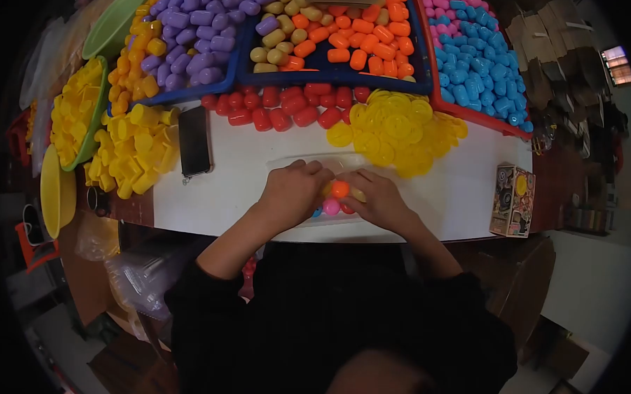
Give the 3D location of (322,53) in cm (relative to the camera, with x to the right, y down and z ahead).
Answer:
(1.1, -30.4, 38.4)

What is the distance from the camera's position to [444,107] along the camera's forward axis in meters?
0.35

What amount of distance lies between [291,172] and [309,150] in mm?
140

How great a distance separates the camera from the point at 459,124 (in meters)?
0.40

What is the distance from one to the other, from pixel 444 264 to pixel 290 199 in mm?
280

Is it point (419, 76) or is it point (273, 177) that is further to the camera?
point (419, 76)

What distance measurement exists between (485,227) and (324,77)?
531 millimetres

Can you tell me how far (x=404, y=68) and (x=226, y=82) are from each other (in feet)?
1.16

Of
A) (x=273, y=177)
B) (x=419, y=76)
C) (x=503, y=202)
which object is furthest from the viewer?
(x=503, y=202)

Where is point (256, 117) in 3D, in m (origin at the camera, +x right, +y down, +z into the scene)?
(-0.114, -0.151, 0.382)

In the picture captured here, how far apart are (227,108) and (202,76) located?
0.294ft

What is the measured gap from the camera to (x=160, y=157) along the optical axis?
368 mm

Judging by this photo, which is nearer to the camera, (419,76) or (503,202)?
(419,76)

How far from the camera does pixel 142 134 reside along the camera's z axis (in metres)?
0.31

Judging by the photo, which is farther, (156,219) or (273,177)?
(156,219)

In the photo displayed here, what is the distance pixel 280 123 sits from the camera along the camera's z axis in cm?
38.5

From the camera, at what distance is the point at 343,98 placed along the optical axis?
385 millimetres

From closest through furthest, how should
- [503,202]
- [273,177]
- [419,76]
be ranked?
[273,177] → [419,76] → [503,202]

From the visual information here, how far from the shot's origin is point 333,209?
377 mm

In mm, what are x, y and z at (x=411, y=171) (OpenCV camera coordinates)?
(200, -53, 417)

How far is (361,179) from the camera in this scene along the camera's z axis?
321 millimetres

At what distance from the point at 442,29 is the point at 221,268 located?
68.1 cm

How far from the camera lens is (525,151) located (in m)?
0.42
